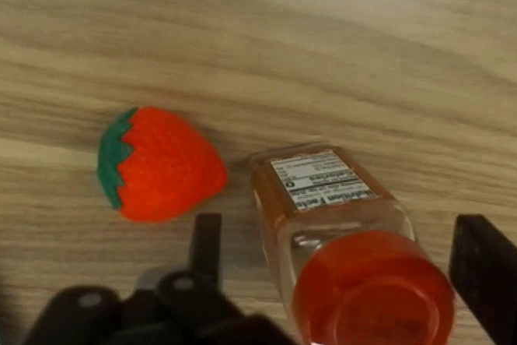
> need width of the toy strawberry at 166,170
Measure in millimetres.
Roughly 41 mm
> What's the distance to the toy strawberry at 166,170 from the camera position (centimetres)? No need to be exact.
Roughly 20 cm
